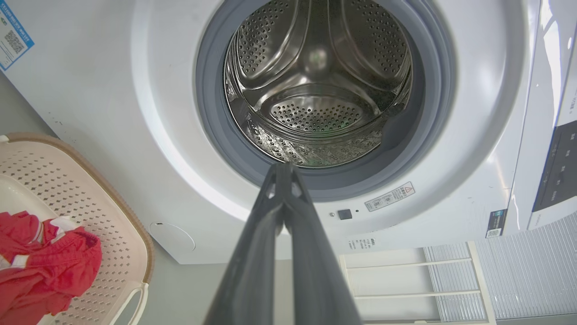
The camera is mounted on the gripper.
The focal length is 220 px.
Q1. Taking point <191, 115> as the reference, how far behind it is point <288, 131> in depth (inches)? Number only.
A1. 16.6

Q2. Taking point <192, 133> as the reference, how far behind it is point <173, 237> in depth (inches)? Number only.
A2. 5.7

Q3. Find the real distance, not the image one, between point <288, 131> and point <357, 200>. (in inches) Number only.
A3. 16.8

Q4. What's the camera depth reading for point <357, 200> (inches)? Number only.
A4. 15.7

